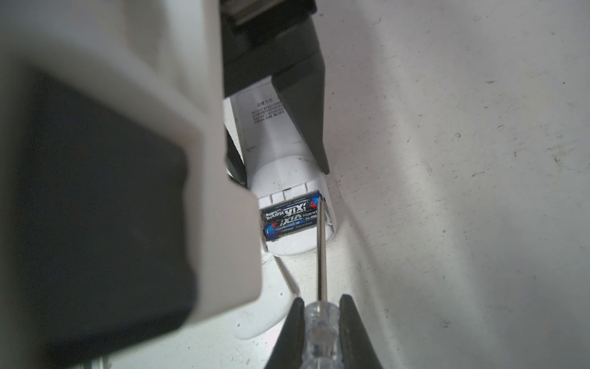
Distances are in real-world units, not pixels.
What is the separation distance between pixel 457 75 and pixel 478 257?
129mm

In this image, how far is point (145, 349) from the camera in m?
0.154

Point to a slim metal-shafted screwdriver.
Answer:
(320,326)

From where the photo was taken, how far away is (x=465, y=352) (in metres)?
0.128

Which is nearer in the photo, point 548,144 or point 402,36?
point 548,144

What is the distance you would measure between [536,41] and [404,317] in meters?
0.220

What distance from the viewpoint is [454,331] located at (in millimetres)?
131

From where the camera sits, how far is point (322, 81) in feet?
0.273

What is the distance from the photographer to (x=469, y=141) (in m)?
0.151

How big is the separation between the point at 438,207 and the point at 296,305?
4.68 inches

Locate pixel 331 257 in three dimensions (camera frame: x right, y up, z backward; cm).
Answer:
(1.3, -4.4, -14.8)

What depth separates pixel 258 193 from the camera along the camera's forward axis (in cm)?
14.5

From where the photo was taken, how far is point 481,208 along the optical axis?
5.60 inches

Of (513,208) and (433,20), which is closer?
(513,208)

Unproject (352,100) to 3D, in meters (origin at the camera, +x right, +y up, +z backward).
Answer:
(0.032, 0.071, -0.168)

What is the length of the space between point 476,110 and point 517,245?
0.305 feet

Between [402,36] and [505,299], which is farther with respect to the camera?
[402,36]

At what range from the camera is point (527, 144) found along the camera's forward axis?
0.479ft
